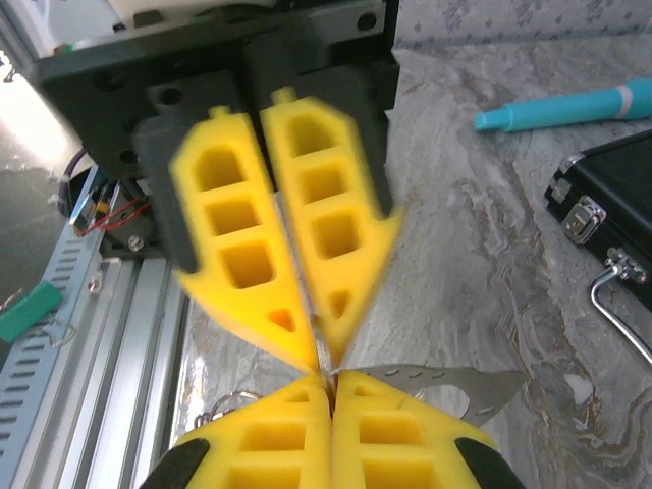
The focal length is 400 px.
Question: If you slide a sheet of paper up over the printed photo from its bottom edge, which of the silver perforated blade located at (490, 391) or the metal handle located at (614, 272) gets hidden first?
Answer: The silver perforated blade.

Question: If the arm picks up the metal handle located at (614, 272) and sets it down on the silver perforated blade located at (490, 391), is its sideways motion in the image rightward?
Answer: No.

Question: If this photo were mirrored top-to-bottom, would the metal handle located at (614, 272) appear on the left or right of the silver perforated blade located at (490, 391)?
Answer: Right.

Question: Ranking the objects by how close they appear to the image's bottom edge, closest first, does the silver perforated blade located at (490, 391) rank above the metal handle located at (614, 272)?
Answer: Yes.

